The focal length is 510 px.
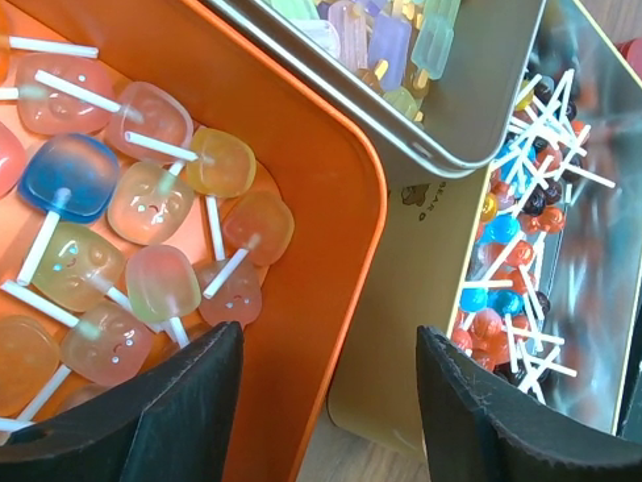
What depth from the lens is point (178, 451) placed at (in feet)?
0.30

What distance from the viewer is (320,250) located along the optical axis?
15.1 cm

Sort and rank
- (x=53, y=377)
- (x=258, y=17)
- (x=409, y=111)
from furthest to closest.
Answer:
1. (x=409, y=111)
2. (x=53, y=377)
3. (x=258, y=17)

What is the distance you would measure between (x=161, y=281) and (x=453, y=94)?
0.420ft

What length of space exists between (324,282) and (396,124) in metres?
0.05

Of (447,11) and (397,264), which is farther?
(447,11)

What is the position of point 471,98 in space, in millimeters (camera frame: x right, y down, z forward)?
(56, -53, 187)

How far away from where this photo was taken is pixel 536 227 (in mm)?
252

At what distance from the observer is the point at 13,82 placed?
5.42 inches

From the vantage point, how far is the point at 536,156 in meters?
0.24

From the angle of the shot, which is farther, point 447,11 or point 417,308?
point 447,11

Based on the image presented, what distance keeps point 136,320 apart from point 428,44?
0.15 m

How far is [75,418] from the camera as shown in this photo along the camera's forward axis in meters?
0.08

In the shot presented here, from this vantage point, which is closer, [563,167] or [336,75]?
[336,75]

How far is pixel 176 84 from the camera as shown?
14.4cm

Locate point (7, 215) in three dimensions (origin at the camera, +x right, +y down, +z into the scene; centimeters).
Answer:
(-8.0, -0.7, 13.7)

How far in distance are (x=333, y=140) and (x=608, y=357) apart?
189 millimetres

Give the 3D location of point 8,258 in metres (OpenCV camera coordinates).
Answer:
(-0.080, 0.005, 0.136)

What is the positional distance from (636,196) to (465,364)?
19.4 centimetres

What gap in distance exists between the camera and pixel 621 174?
0.26 m

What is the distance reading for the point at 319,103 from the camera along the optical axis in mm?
122

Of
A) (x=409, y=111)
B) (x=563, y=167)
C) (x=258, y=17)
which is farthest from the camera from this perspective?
(x=563, y=167)

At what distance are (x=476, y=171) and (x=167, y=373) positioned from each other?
0.389ft
